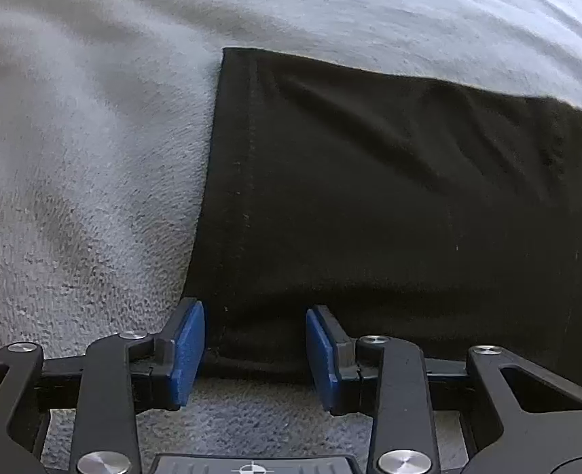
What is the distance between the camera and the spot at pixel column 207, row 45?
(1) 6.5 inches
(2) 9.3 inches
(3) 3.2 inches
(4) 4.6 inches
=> 2
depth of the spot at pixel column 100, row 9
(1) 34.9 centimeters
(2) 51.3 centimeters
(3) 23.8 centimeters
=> 3
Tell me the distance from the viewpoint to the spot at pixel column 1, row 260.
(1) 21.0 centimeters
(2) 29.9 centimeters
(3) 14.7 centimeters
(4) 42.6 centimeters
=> 3
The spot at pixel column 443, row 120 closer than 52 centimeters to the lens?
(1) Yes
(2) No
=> 1
